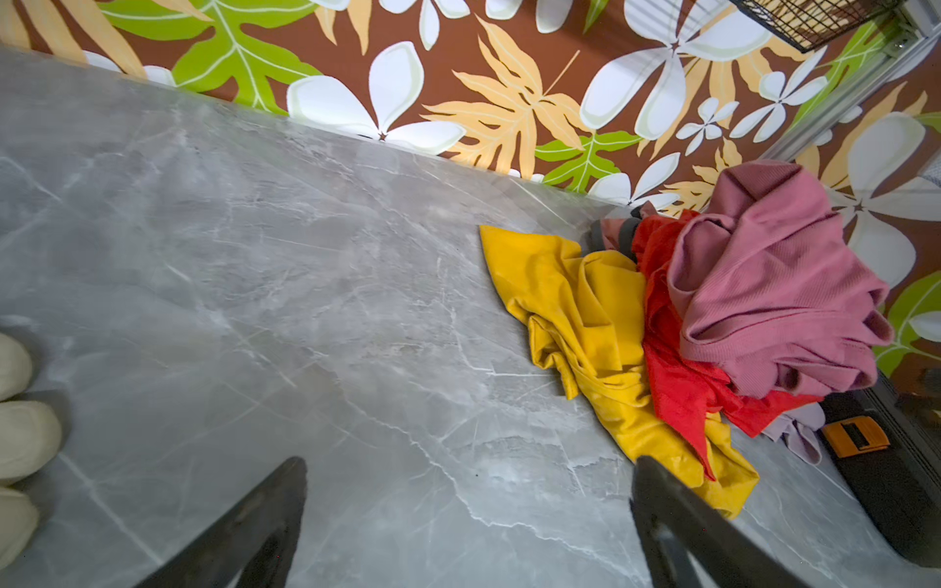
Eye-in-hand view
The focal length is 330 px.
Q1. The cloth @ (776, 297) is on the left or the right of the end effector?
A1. right

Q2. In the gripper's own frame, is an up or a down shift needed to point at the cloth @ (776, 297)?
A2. down

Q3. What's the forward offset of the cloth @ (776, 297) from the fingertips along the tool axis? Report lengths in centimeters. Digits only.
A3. 16.7

